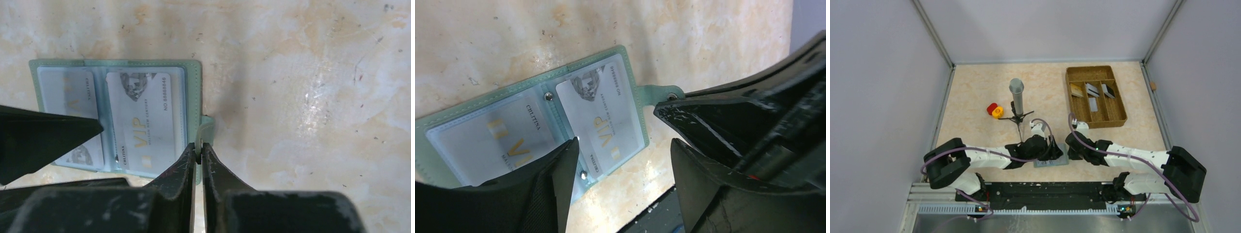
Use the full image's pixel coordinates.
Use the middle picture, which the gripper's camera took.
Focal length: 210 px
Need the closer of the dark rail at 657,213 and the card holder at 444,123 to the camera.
the card holder
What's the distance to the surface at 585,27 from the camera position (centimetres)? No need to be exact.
16 cm
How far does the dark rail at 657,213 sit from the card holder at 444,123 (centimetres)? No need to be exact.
23 cm
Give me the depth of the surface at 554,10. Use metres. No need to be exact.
0.15 m
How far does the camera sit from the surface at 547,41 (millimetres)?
146 mm
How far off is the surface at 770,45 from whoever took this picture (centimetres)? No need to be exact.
39 cm
